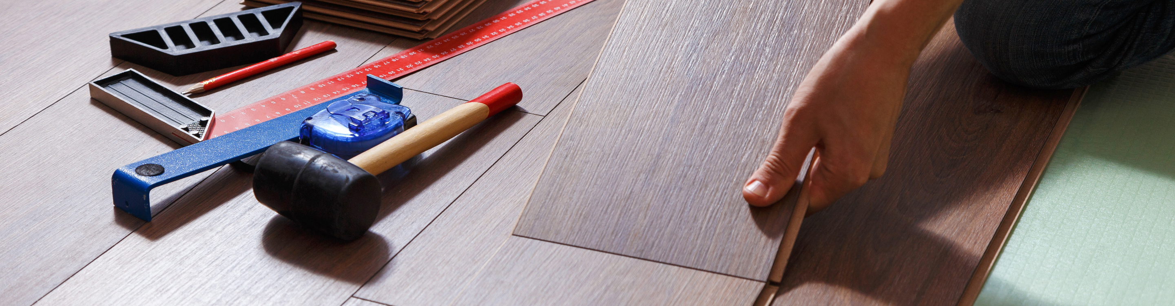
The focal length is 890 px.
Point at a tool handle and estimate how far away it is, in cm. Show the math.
Pixel: (437, 129)
Endpoints: (360, 167), (521, 88)
Apparent span = √((521 - 360)² + (167 - 88)²) = 179 px
Real span ≈ 16.6 cm
Distance = focal length · real span / apparent span = 890 · 16.6 / 179 = 82.5 cm
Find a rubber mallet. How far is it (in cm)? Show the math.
Pixel: (354, 179)
Endpoints: (269, 207), (521, 99)
Apparent span = √((521 - 269)² + (207 - 99)²) = 274 px
Real span ≈ 21.5 cm
Distance = focal length · real span / apparent span = 890 · 21.5 / 274 = 69.8 cm
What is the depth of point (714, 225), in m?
0.709
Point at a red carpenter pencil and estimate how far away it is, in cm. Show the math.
Pixel: (260, 67)
Endpoints: (183, 93), (334, 43)
Apparent span = √((334 - 183)² + (93 - 43)²) = 159 px
Real span ≈ 17.9 cm
Distance = focal length · real span / apparent span = 890 · 17.9 / 159 = 100.2 cm
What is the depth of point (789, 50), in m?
0.831
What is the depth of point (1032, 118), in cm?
89.3
